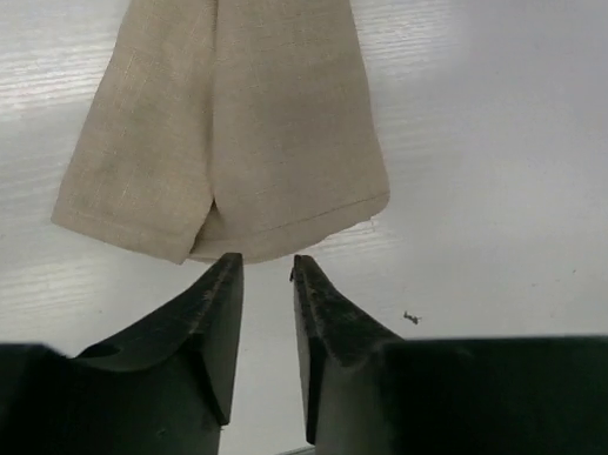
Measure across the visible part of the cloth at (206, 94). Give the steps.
True size: about 13.4 cm
Edge pixels: (97, 94), (368, 94)
Size in pixels = 368 - 97 = 271 px
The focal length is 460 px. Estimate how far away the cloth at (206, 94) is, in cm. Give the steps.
Depth = focal length * true size / size in pixels = 460 * 13.4 / 271 = 22.7 cm
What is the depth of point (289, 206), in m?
0.238
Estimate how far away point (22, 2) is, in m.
0.203
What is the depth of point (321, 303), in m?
0.106
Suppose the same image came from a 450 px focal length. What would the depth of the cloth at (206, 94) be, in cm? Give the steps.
Depth = focal length * true size / size in pixels = 450 * 13.4 / 271 = 22.3 cm
